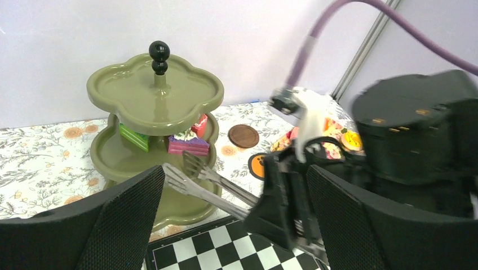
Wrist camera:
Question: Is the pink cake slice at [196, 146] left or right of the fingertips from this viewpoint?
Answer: Left.

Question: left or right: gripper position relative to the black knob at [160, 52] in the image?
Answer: Right.

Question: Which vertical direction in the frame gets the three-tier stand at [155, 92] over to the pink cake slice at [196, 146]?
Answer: Down.

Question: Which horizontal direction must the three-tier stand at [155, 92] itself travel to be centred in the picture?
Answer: Right.

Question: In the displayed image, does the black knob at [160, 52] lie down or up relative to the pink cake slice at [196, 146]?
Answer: Up.

